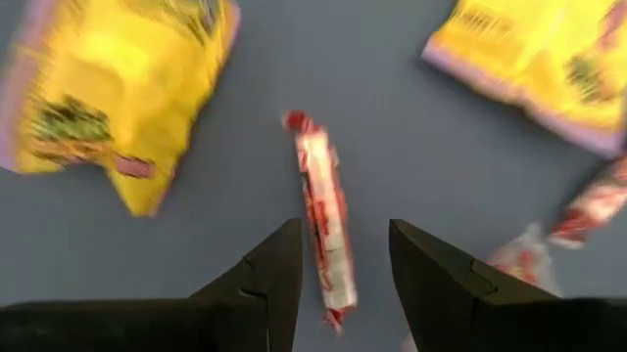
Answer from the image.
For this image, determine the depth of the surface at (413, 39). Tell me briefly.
126 millimeters from the camera.
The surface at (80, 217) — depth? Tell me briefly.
I'd say 112 millimeters.
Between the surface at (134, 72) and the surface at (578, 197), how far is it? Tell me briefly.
My estimate is 170 millimeters.
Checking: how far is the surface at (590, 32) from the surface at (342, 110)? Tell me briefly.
The distance is about 105 millimeters.
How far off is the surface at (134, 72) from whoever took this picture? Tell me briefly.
91 millimeters, roughly.
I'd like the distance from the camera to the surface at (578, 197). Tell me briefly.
Depth: 130 millimeters.
